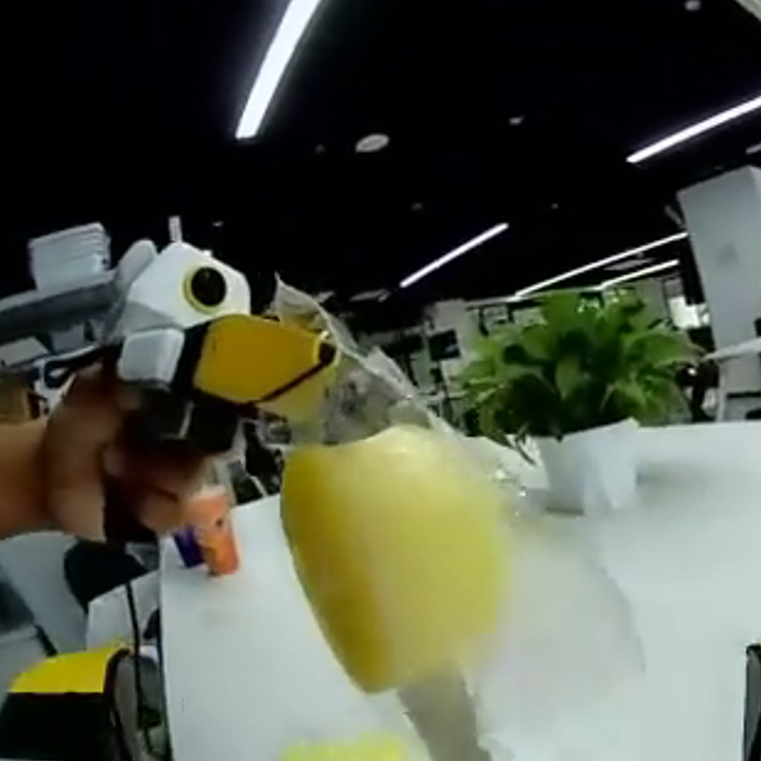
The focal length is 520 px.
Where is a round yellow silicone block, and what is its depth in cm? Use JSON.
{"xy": [396, 524], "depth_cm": 12.6}
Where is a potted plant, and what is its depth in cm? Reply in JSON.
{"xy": [575, 376], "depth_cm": 68.6}
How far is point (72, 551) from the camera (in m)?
1.29
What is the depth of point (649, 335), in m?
0.72
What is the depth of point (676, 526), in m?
0.62
